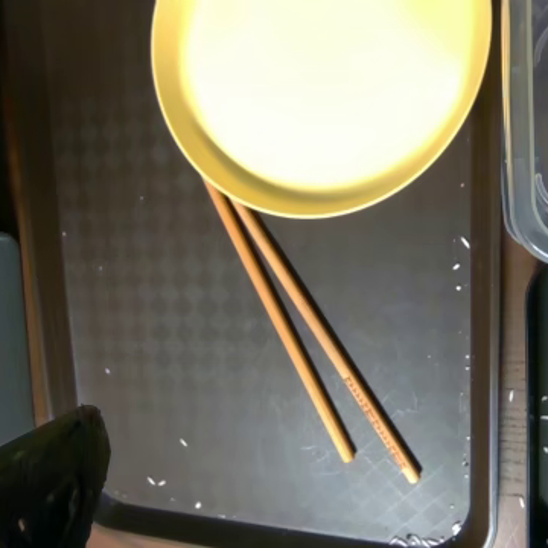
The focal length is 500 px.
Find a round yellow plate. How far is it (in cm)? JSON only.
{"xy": [315, 90], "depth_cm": 27.7}
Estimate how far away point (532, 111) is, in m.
0.246
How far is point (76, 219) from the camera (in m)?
0.332
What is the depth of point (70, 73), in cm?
31.9
